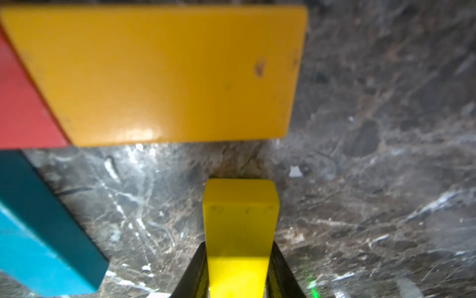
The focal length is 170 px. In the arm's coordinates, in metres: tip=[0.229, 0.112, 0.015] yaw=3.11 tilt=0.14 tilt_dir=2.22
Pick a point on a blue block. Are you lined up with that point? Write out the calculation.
Blue block: at (50, 257)
Spot straight below the gripper: (236, 247)
Offset right in the picture ≈ -0.084 m
Offset up in the picture ≈ 0.017 m, ignoring height (the point only appears below the landing spot because of the viewpoint)
Picture right, in the arm's axes = (cos(yaw), sin(yaw)) = (cos(3.11), sin(3.11)) = (-1.000, 0.032)
Picture up, in the arm's axes = (-sin(yaw), cos(yaw)) = (-0.032, -1.000)
Move = offset right · picture right + offset up · picture up = -0.084 · (-1.000, 0.032) + 0.017 · (-0.032, -1.000) = (0.083, -0.020) m
New position = tip + move = (0.229, 0.112) + (0.083, -0.020) = (0.312, 0.092) m
Length of the move = √(0.083² + (-0.020)²) = 0.085 m
Lined up (within 0.02 m)? 0.085 ≥ 0.02, so no
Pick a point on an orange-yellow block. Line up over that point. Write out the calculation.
Orange-yellow block: at (139, 72)
Spot straight below the gripper: (236, 247)
Offset right in the picture ≈ -0.024 m
Offset up in the picture ≈ 0.087 m
Picture right, in the arm's axes = (cos(yaw), sin(yaw)) = (cos(3.11), sin(3.11)) = (-1.000, 0.032)
Picture up, in the arm's axes = (-sin(yaw), cos(yaw)) = (-0.032, -1.000)
Move = offset right · picture right + offset up · picture up = -0.024 · (-1.000, 0.032) + 0.087 · (-0.032, -1.000) = (0.021, -0.088) m
New position = tip + move = (0.229, 0.112) + (0.021, -0.088) = (0.250, 0.024) m
Length of the move = √(0.021² + (-0.088)²) = 0.090 m
Already lined up (within 0.02 m)? 0.090 ≥ 0.02, so no
